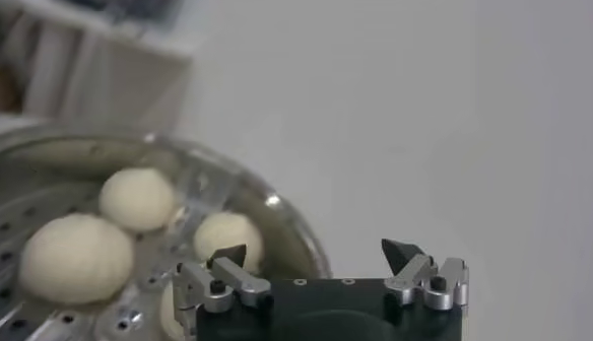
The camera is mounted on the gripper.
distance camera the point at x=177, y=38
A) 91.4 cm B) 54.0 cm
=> A)
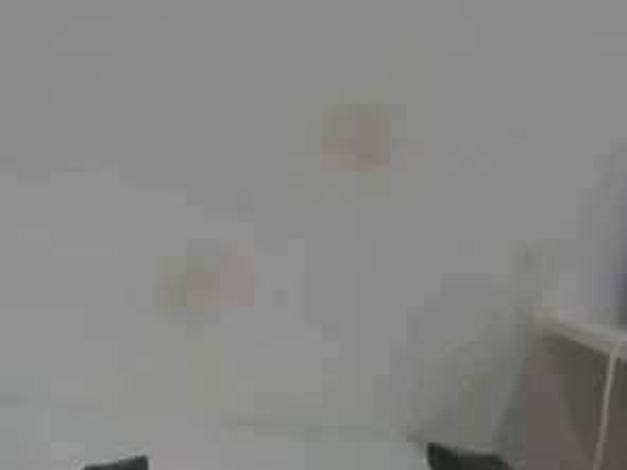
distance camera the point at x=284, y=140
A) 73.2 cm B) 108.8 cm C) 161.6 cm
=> A)
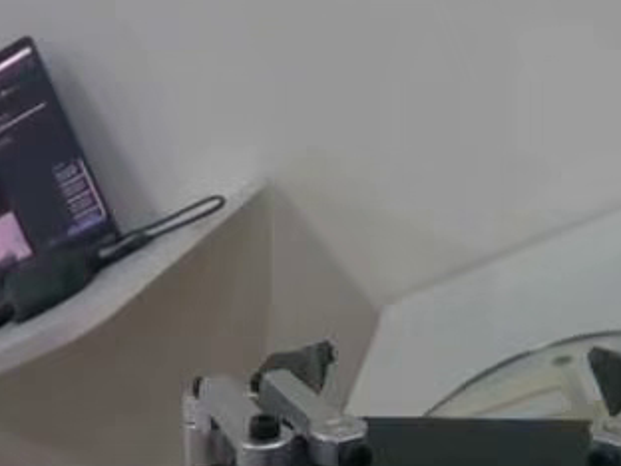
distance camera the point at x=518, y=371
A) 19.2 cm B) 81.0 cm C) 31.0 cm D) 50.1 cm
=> D)
